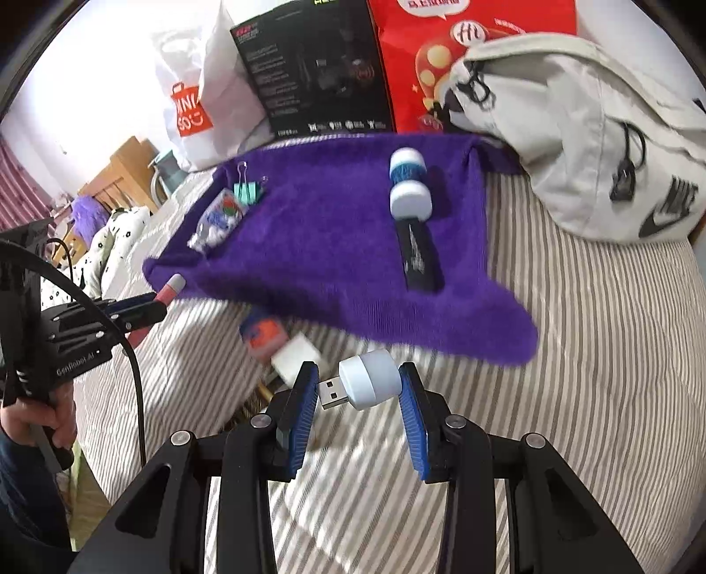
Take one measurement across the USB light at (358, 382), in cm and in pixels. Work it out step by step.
Real size ≈ 2.2 cm
Edges: (350, 357), (367, 408)
Size in the image = sqrt((367 - 350)^2 + (408 - 357)^2) = 54 px
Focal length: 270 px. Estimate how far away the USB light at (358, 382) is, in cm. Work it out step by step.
Depth = focal length * real size / size in the image = 270 * 2.2 / 54 = 11.0 cm
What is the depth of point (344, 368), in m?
0.109
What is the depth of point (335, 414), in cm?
17.0
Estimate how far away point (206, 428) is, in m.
0.181
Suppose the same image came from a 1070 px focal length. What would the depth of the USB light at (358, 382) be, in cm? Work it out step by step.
Depth = focal length * real size / size in the image = 1070 * 2.2 / 54 = 43.6 cm
